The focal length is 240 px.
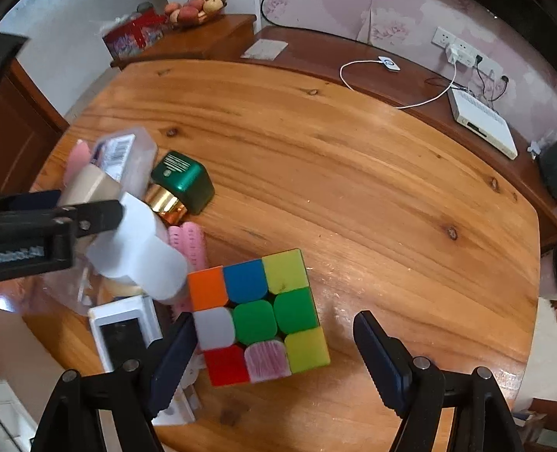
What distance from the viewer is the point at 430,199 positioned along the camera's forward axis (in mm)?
177

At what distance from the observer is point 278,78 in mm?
230

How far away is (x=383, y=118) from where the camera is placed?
0.688ft

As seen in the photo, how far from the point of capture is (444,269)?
0.156 metres

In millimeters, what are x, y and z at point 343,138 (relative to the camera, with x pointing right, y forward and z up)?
(57, 198, 78)

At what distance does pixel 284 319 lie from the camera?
0.095m

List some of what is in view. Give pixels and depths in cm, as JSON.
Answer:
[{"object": "dark screen", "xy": [125, 333], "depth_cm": 11.4}]

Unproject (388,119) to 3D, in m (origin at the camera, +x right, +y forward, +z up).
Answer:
(0.111, 0.210, 0.112)

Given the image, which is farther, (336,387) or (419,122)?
(419,122)

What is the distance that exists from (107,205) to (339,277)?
0.506 feet

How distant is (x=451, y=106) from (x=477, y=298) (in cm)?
84.5

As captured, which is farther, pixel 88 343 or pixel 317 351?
pixel 88 343

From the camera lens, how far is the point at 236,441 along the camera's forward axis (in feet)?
0.368

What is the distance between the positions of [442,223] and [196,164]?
0.196 metres

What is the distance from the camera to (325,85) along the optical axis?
0.741 feet

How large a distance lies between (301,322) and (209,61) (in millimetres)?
317

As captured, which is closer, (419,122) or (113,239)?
(113,239)

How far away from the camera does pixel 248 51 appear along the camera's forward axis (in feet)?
2.375
